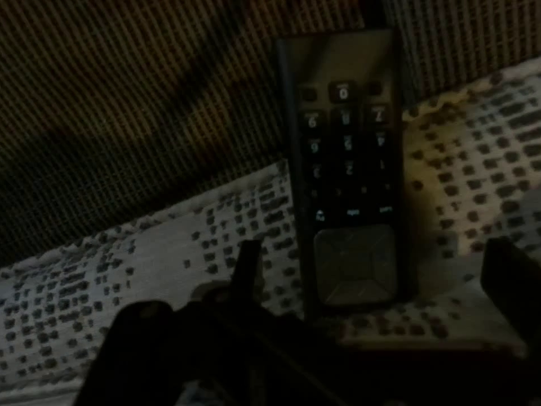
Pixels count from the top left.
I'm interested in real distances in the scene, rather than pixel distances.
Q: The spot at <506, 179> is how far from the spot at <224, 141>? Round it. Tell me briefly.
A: Roughly 0.15 metres.
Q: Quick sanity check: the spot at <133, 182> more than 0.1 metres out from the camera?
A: yes
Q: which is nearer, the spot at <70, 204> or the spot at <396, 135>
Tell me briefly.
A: The spot at <396, 135> sits closer.
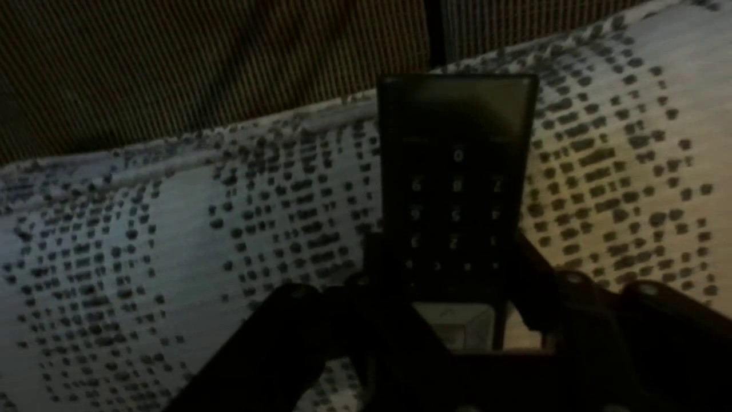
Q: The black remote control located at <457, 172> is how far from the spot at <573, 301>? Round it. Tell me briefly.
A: Roughly 0.05 metres.
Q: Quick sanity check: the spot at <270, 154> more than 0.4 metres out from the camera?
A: no
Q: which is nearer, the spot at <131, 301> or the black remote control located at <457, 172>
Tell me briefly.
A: The black remote control located at <457, 172> sits closer.
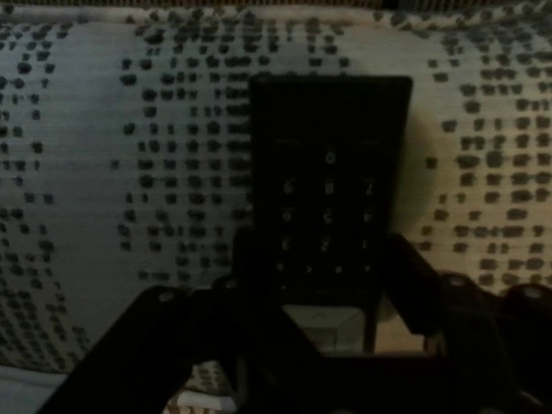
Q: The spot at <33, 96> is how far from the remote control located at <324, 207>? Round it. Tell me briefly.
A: Roughly 0.13 metres.
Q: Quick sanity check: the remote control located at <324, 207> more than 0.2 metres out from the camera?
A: no
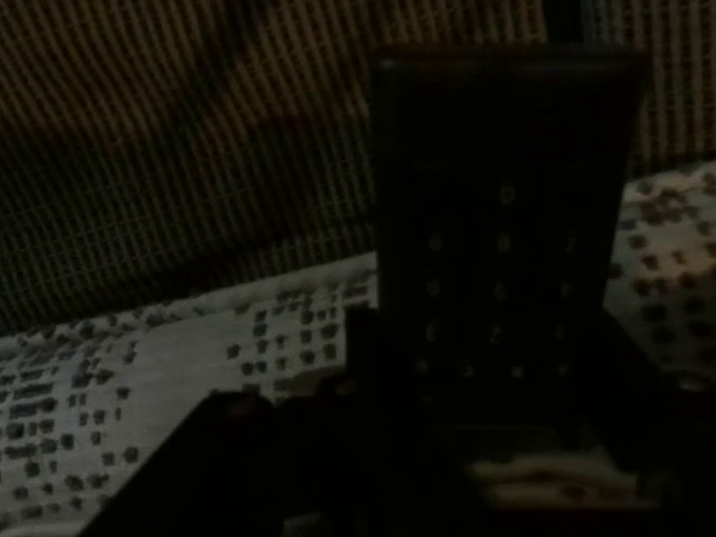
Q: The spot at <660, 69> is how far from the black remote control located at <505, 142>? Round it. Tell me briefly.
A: Roughly 0.11 metres.
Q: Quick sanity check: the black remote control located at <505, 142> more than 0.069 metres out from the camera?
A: yes
